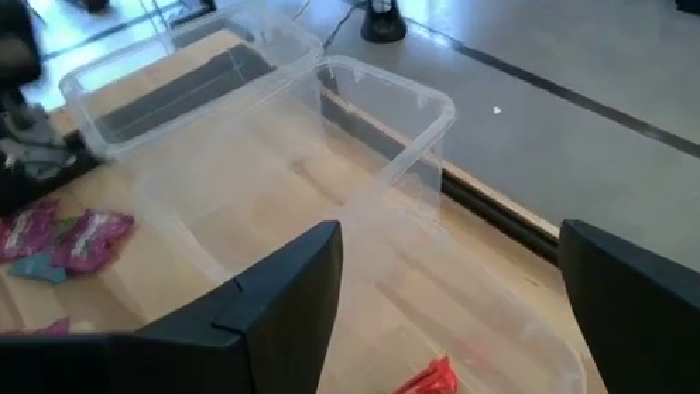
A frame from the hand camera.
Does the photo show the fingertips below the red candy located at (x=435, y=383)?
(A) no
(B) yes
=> A
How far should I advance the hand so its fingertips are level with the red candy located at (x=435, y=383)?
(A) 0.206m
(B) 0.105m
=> A
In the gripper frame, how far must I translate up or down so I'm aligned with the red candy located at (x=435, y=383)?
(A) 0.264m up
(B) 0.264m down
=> B
